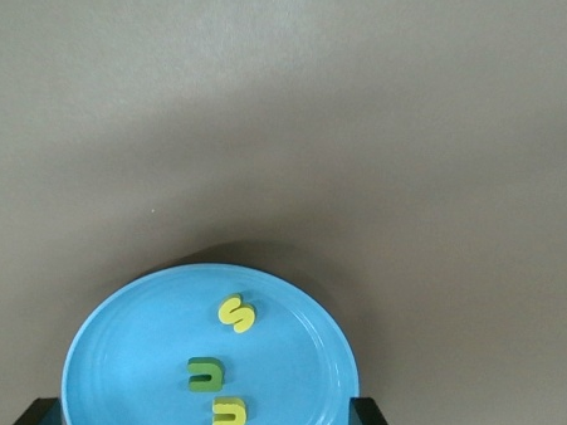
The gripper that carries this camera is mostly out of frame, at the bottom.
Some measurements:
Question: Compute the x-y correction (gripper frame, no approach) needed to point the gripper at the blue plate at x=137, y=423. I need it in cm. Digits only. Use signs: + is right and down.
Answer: (-6.2, 9.6)

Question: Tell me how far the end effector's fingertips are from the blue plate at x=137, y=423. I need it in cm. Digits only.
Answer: 21.0

